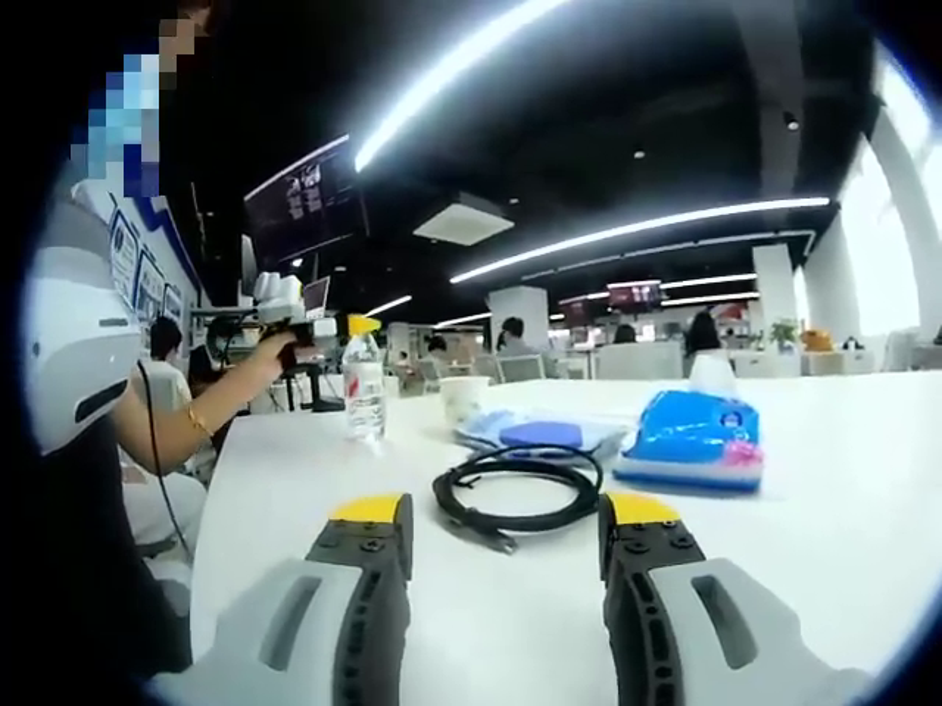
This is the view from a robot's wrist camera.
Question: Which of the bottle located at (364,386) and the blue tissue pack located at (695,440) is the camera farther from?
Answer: The bottle.

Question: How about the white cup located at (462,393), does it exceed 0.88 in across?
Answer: Yes.

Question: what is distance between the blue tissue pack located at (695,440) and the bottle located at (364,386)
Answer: 16.2 in.

